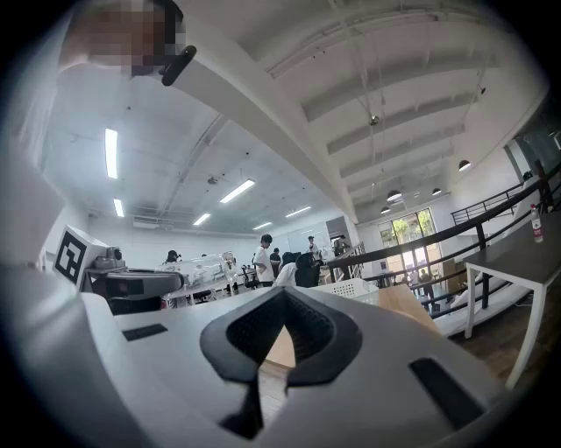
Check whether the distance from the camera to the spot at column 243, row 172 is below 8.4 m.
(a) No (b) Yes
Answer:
b
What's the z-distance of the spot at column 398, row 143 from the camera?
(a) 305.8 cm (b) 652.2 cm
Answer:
a
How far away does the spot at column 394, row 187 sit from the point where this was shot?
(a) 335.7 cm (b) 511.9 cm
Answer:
b
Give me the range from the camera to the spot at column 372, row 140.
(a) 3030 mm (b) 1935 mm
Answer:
a
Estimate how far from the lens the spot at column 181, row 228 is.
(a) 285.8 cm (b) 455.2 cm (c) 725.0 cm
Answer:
b
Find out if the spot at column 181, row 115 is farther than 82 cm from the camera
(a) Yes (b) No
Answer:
a
